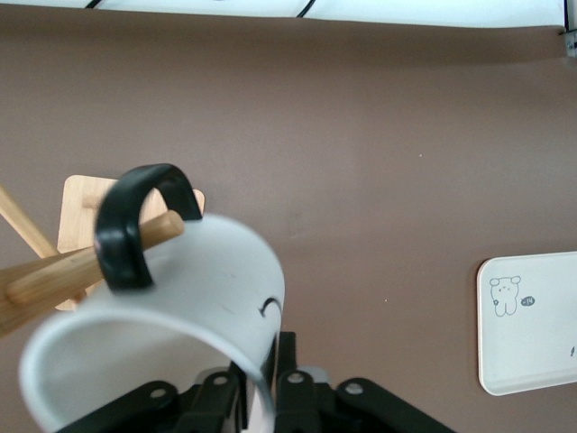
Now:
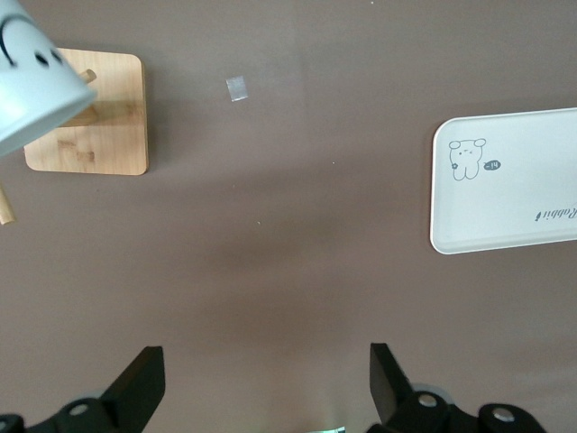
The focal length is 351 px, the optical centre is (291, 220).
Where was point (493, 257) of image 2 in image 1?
[538, 396]
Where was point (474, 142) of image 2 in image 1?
[511, 279]
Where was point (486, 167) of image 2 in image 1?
[523, 303]
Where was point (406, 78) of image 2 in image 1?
[450, 221]
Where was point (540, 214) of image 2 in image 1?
[573, 349]
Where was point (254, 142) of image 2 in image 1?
[310, 279]
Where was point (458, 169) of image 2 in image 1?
[499, 305]
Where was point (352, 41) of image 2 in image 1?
[405, 186]
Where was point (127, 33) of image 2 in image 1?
[193, 168]
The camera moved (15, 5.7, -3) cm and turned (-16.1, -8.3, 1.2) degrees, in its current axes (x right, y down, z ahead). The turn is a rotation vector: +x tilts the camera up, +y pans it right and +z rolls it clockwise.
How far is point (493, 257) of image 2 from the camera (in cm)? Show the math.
In image 1: (538, 396)
Lens distortion: small
Corrected for the turn = (538, 396) rotated by (16.1, 8.3, -1.2) degrees = (596, 292)
Parallax in x = 596 − 493 = 103 px
Pixels from centre = 596 − 291 = 305 px
Depth = (focal length × move right − pixels from centre × move ahead) / parallax = (351 × 15 − 305 × (-3)) / 103 = (5265 − (-915)) / 103 = 6180 / 103 = 60.0 cm
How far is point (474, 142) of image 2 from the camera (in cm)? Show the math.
In image 1: (511, 279)
Lens distortion: small
Corrected for the turn = (511, 279) rotated by (16.1, 8.3, -1.2) degrees = (588, 175)
Parallax in x = 588 − 474 = 114 px
Pixels from centre = 588 − 291 = 297 px
Depth = (focal length × move right − pixels from centre × move ahead) / parallax = (351 × 15 − 297 × (-3)) / 114 = (5265 − (-891)) / 114 = 6156 / 114 = 54.0 cm
